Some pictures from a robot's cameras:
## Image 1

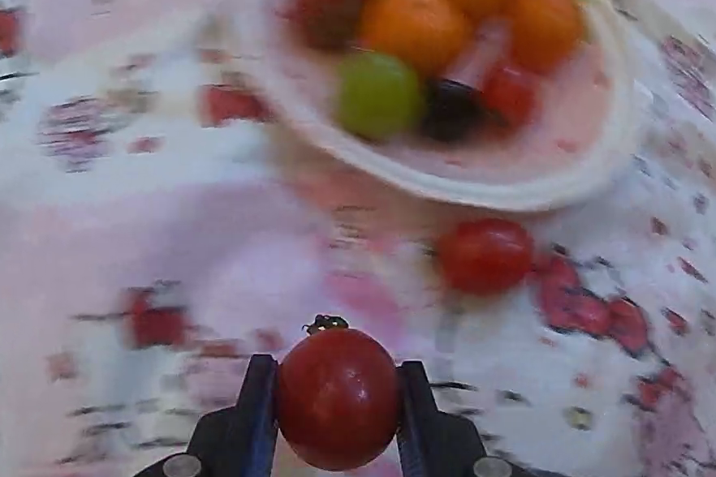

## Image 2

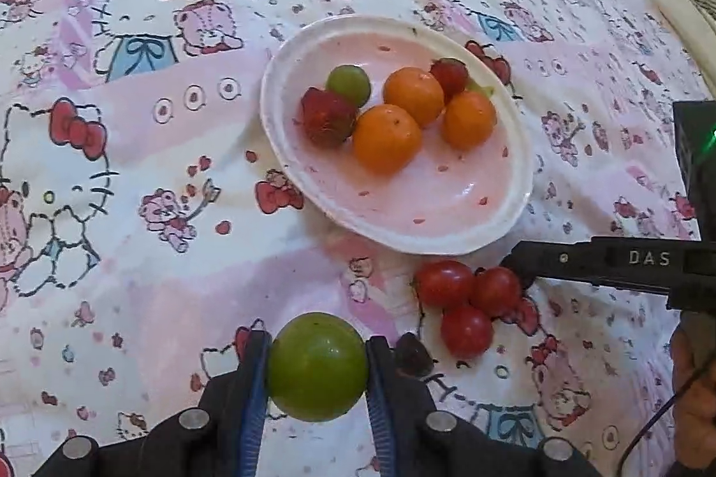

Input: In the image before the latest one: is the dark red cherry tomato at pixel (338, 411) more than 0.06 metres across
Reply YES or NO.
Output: NO
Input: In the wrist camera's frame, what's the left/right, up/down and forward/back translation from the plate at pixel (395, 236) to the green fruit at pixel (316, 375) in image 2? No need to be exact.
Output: Left: 0.04 metres, down: 0.04 metres and back: 0.12 metres
